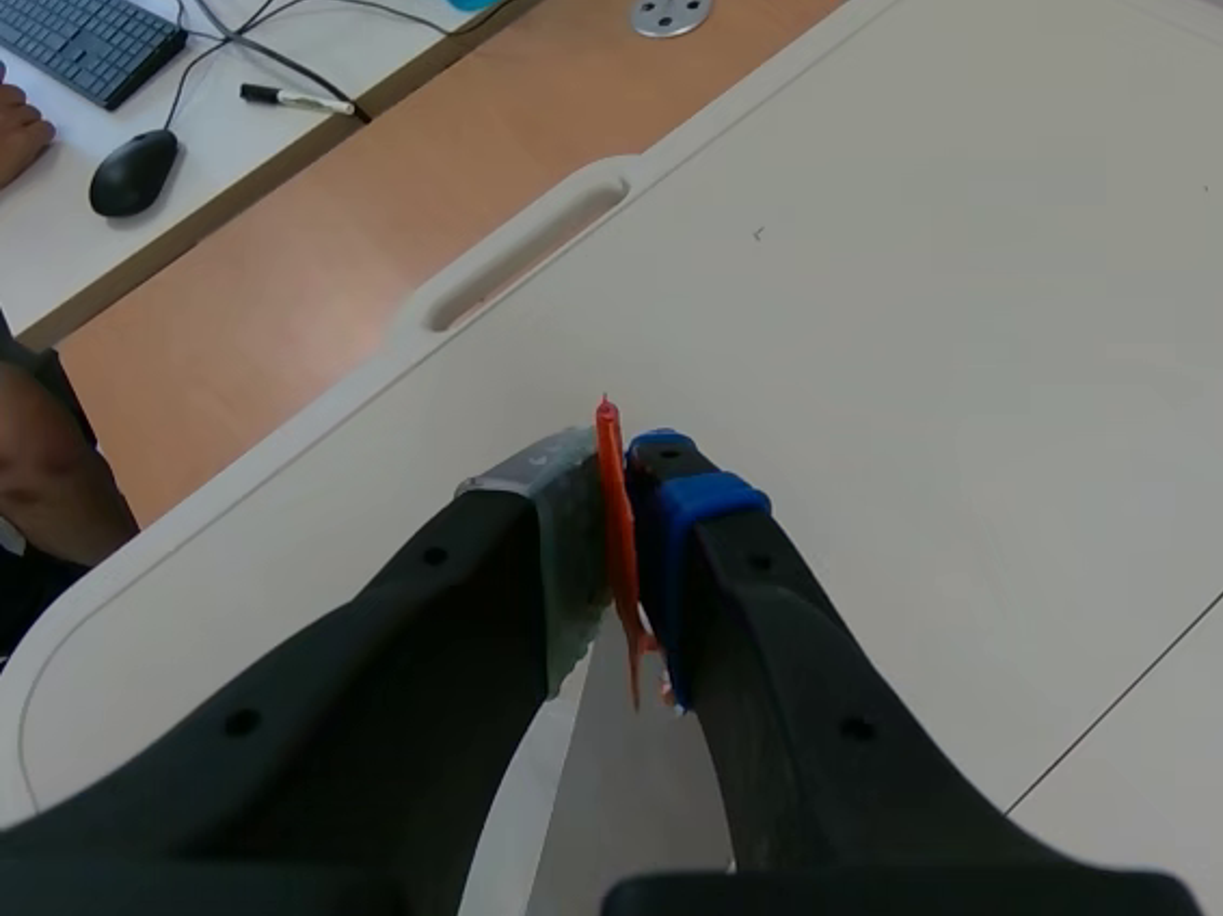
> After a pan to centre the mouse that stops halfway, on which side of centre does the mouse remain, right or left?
Left
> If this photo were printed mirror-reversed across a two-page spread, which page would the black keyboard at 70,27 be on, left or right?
Right
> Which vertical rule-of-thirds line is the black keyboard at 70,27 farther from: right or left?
Right
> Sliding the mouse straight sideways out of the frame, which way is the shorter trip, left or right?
Left
